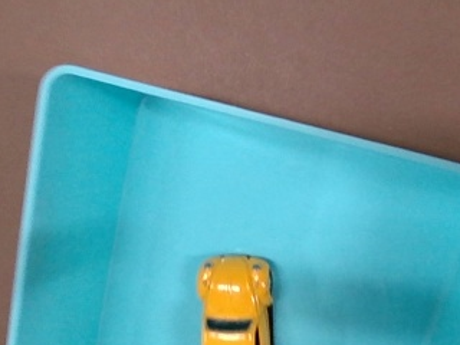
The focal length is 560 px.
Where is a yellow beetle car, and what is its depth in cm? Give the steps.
Position in the image: (233, 283)
Endpoints: (201, 334), (270, 330)
Size in the image = sqrt((270 - 201)^2 + (334 - 330)^2) = 69 px
Real size ≈ 4.5 cm
Depth = focal length * real size / size in the image = 560 * 4.5 / 69 = 36.5 cm
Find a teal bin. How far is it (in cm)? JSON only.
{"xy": [406, 255], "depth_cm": 35.5}
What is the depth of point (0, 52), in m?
0.37
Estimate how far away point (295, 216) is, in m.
0.36
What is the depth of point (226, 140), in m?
0.36
